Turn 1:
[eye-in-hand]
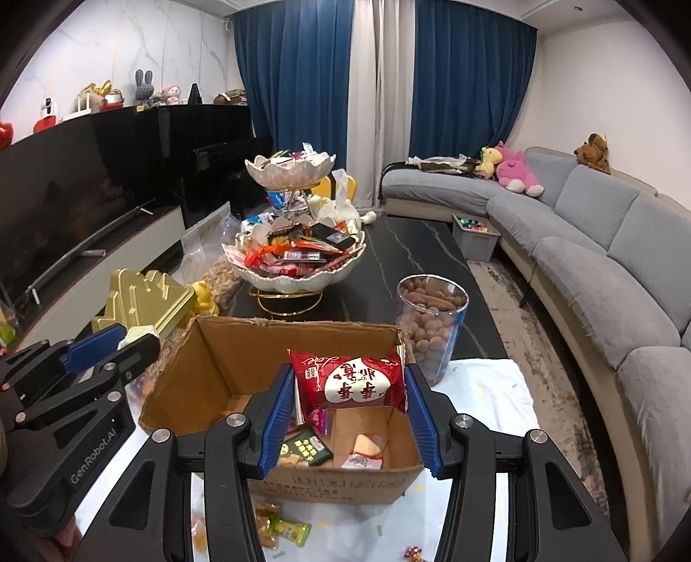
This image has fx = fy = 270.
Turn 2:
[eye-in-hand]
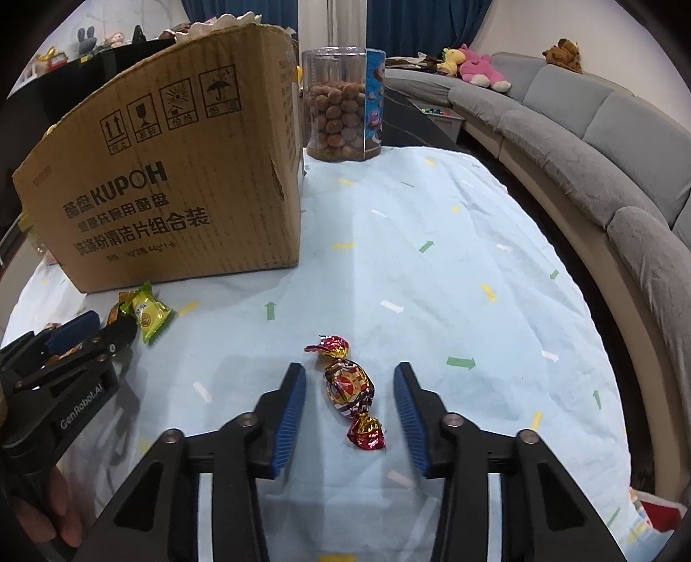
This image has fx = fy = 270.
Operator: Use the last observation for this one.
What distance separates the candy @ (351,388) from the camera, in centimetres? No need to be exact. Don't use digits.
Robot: eleven centimetres
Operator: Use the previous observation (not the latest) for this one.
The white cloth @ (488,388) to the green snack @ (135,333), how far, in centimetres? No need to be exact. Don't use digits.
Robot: forty-four centimetres
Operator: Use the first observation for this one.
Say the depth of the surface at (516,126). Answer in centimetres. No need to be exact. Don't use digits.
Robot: one hundred eighty-seven centimetres
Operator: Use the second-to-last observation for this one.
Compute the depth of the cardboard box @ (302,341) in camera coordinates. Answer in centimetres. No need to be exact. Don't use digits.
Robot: twenty-seven centimetres
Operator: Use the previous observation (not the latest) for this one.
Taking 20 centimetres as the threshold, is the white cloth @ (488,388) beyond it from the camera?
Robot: yes
